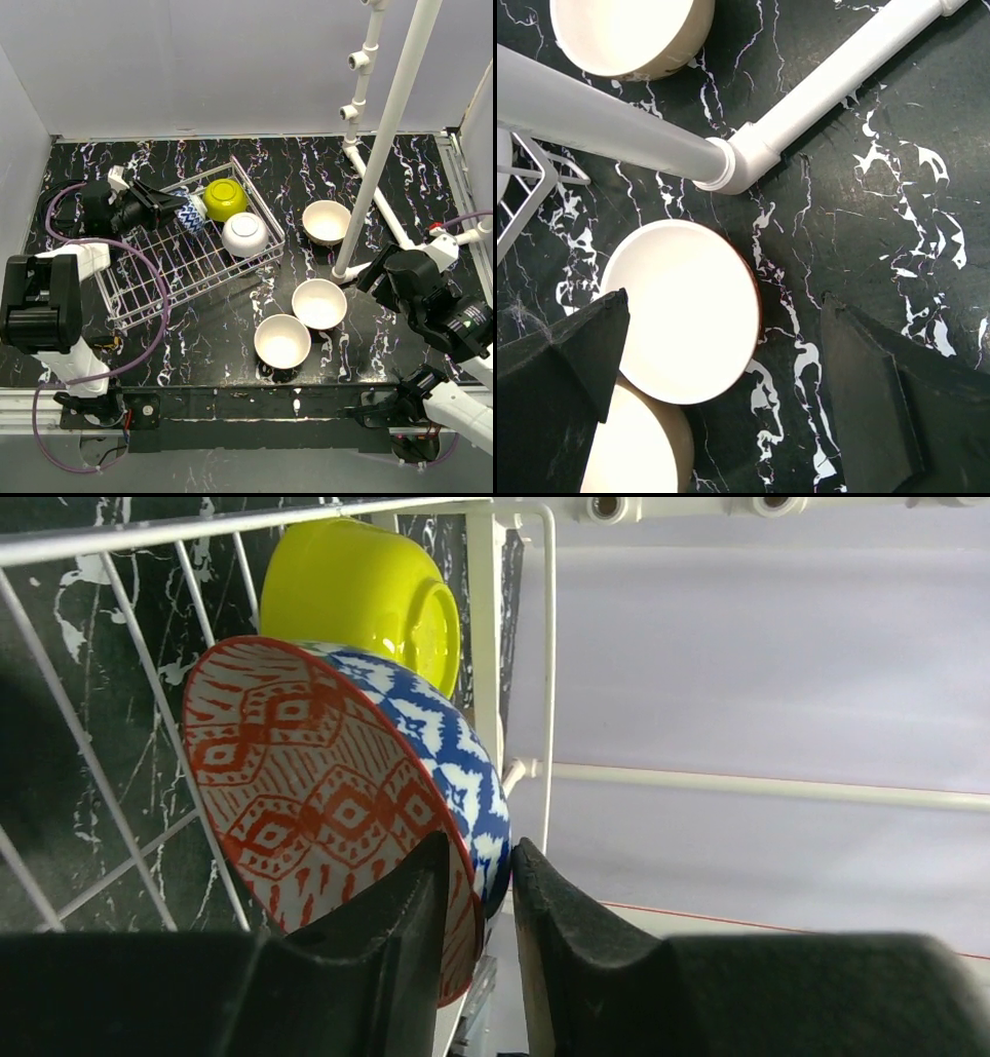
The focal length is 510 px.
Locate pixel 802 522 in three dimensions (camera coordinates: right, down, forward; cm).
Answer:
(48.2, -39.5, 75.8)

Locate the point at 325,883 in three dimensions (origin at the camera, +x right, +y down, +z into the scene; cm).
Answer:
(-5.5, 3.5, 17.3)

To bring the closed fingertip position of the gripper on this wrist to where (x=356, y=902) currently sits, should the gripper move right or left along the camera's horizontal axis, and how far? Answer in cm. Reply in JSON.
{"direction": "left", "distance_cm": 2.1}

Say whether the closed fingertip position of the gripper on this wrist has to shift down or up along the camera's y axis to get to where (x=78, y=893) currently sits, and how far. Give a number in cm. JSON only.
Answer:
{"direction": "down", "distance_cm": 2.3}

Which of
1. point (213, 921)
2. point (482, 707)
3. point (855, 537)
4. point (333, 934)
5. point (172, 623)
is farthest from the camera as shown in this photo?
point (855, 537)

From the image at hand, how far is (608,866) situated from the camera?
2.779 feet

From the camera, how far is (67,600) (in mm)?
165

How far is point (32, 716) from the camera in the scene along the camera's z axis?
158 millimetres

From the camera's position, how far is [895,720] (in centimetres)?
73.6

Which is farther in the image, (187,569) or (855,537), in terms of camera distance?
(855,537)

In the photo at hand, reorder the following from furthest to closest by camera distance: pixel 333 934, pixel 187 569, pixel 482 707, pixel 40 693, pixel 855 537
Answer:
pixel 855 537
pixel 482 707
pixel 187 569
pixel 40 693
pixel 333 934

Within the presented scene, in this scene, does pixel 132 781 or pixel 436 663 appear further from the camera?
pixel 436 663

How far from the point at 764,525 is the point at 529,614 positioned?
1.267ft

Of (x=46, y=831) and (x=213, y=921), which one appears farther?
(x=213, y=921)

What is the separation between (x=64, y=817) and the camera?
6.72 inches

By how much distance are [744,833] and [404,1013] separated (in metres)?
0.83

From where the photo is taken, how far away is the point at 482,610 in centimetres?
27.0

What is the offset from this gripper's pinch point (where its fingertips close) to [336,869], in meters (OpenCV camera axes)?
(-0.049, 0.013, 0.024)

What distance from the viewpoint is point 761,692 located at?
78.2 centimetres

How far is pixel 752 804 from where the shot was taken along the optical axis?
78.5cm

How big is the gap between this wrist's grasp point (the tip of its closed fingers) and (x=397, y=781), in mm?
34

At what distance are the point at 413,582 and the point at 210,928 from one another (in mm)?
188

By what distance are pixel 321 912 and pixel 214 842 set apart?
10.1 centimetres

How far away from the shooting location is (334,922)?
8.1 centimetres

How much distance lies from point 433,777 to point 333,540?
0.13 metres

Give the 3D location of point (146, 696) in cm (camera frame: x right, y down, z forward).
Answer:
(-13.3, -3.3, 19.6)

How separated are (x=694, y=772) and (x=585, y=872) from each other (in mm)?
245
